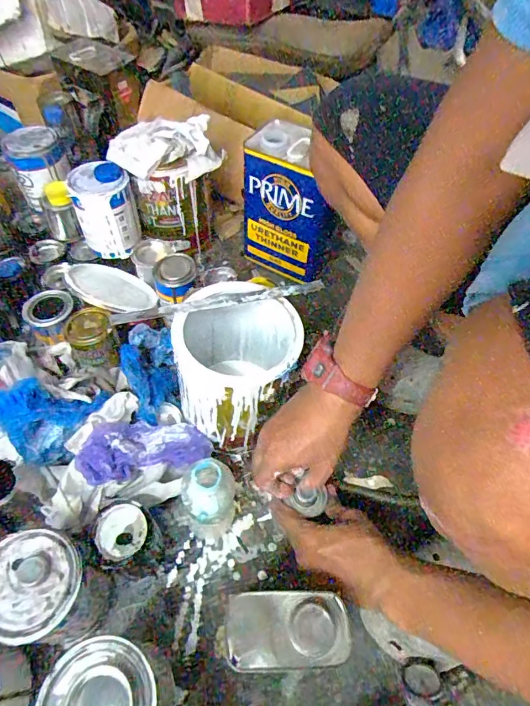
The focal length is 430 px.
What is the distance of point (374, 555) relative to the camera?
1.425 ft

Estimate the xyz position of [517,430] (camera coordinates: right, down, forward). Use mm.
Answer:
(97, 29, 172)

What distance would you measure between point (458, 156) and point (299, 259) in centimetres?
51.6

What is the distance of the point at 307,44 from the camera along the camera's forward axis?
3.493 feet

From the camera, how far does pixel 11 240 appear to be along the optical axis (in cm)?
77.6

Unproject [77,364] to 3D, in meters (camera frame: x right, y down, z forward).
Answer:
(-0.285, 0.017, 0.637)

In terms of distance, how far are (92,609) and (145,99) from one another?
0.952 meters

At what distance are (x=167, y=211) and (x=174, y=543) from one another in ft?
1.833

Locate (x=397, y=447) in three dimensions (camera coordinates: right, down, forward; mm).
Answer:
(203, 144, 678)

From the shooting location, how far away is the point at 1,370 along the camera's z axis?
22.36 inches

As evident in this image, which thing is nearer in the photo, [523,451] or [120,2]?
[523,451]

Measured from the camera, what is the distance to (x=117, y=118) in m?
0.906

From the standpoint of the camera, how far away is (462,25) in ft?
3.042

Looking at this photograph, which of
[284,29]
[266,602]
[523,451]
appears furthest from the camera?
[284,29]

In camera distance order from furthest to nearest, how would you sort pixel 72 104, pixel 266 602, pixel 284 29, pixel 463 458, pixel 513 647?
1. pixel 284 29
2. pixel 72 104
3. pixel 266 602
4. pixel 513 647
5. pixel 463 458

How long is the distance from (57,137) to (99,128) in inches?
5.13

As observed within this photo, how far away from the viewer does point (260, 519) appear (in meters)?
0.610

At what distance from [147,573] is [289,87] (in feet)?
3.344

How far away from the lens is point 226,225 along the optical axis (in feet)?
3.017

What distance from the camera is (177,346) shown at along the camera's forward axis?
532mm

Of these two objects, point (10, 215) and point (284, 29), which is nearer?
point (10, 215)

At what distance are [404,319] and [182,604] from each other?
443 mm

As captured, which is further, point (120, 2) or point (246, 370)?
point (120, 2)
